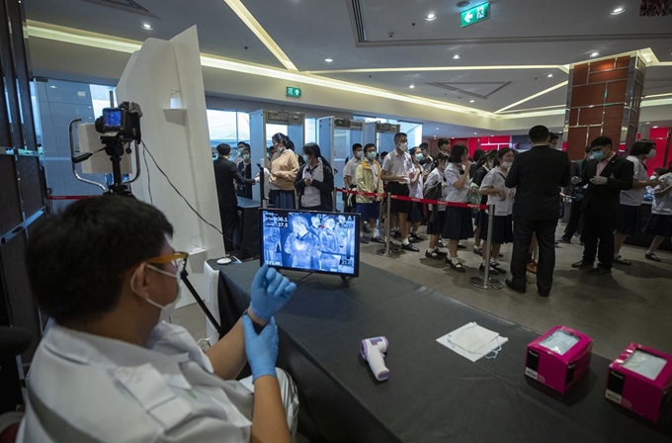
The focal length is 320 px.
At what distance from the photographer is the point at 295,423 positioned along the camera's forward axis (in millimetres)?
1185

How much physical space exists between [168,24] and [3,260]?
451 cm

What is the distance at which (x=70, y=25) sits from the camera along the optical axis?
4.75 metres

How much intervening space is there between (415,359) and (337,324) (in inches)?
13.6

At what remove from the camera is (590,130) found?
6.12m

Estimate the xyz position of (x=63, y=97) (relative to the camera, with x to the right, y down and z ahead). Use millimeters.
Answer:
(-4703, -2142, 5512)

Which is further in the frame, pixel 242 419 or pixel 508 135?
pixel 508 135

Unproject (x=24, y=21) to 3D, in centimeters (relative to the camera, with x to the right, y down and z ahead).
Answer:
(-219, -140, 224)

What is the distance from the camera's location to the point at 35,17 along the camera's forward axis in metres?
4.42

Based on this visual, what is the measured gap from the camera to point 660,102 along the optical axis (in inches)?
400

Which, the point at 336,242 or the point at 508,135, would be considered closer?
the point at 336,242

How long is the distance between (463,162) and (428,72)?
4.10 metres

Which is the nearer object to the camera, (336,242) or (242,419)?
(242,419)

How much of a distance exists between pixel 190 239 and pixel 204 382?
7.86ft

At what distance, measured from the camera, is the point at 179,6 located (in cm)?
400

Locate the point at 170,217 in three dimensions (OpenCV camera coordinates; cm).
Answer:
(-149, -4, 287)

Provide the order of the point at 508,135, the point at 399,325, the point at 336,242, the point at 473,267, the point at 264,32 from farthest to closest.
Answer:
the point at 508,135 > the point at 264,32 > the point at 473,267 > the point at 336,242 > the point at 399,325

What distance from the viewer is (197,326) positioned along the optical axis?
8.66 ft

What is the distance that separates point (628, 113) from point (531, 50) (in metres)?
2.07

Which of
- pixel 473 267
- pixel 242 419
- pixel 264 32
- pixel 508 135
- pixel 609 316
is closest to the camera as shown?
pixel 242 419

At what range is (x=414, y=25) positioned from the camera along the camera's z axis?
4.57 m

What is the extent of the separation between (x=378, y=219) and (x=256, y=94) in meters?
4.05

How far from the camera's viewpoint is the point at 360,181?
17.7 feet
